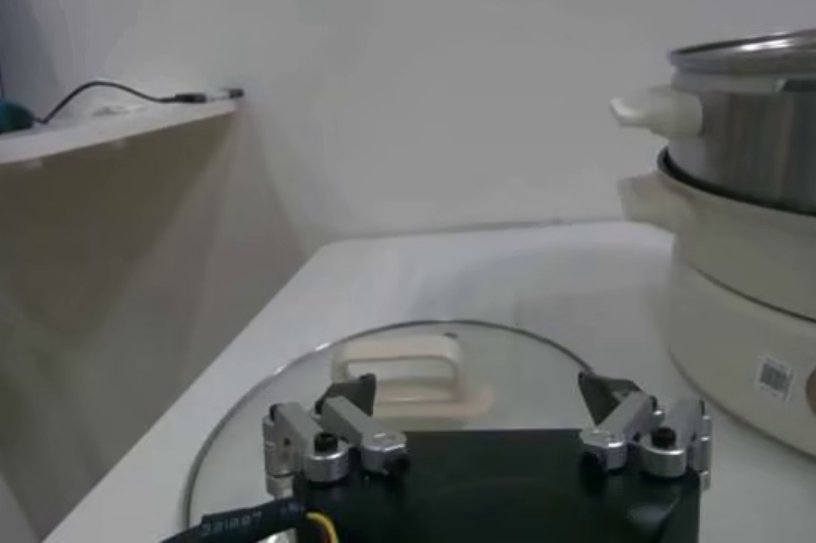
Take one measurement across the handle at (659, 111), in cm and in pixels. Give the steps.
Physical span ≈ 5.1 cm
Opposite edges: (612, 111), (702, 111)
Span in the image = 702 − 612 = 90 px
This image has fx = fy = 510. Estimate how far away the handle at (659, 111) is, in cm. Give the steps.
Distance from the camera = focal length × physical span / span in the image = 510 × 5.1 / 90 = 28.9 cm
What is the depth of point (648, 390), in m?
0.357
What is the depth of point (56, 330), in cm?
83.8
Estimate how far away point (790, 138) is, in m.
0.237
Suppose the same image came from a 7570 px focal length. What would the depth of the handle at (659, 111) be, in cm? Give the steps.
Distance from the camera = focal length × physical span / span in the image = 7570 × 5.1 / 90 = 429.0 cm
